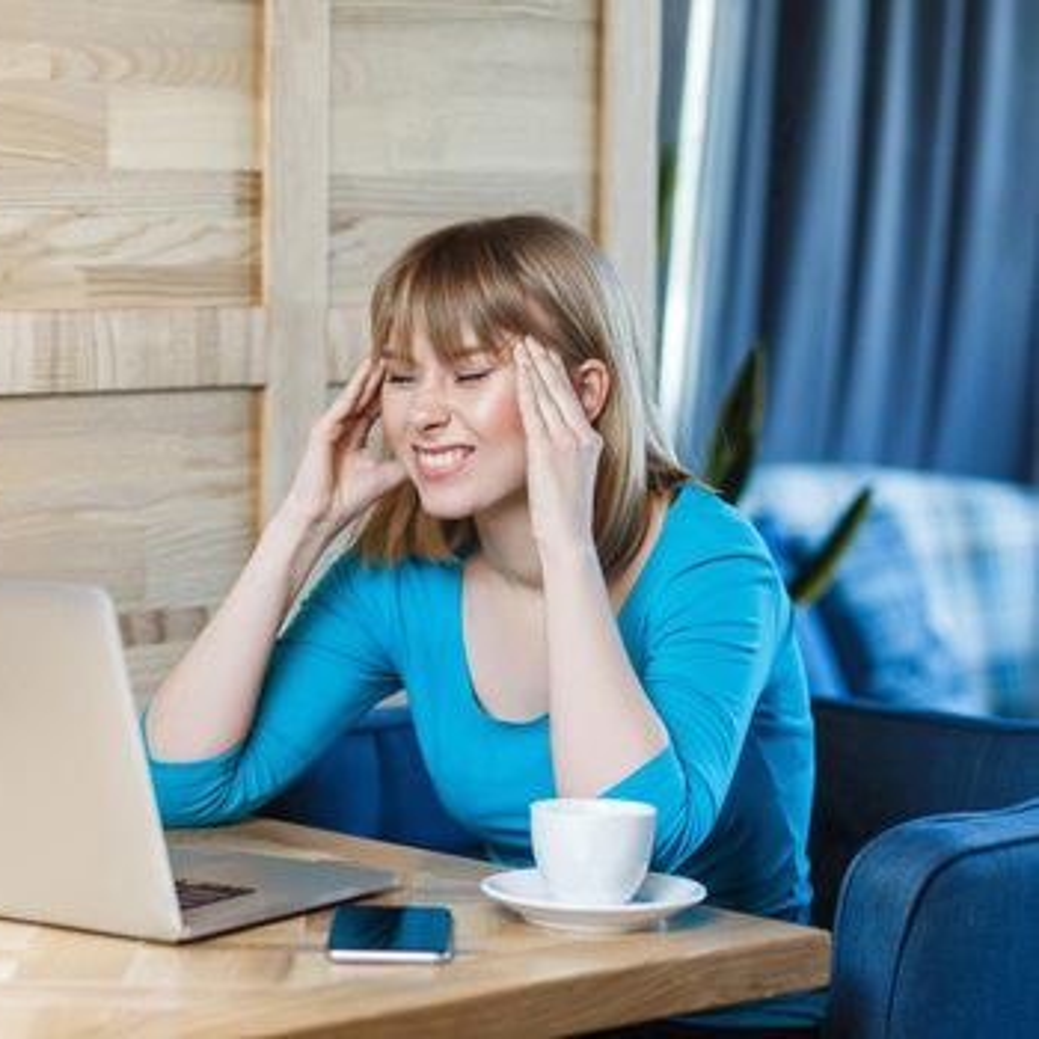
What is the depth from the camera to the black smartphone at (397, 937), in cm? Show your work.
Edges: (327, 934), (453, 935)
True size across the line of sight ≈ 8.5 cm
Size in pixels = √((453 - 327)² + (935 - 934)²) = 126 px
Focal length ≈ 4540 px
Depth = focal length · true size / size in pixels = 4540 · 8.5 / 126 = 306.3 cm
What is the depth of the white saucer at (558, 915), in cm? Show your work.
Edges: (479, 888), (706, 895)
True size across the line of sight ≈ 15.4 cm
Size in pixels = √((706 - 479)² + (895 - 888)²) = 227 px
Depth = focal length · true size / size in pixels = 4540 · 15.4 / 227 = 308.0 cm
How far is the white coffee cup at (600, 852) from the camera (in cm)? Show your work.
Edges: (531, 849), (653, 849)
True size across the line of sight ≈ 8.3 cm
Size in pixels = 653 - 531 = 122 px
Depth = focal length · true size / size in pixels = 4540 · 8.3 / 122 = 308.9 cm
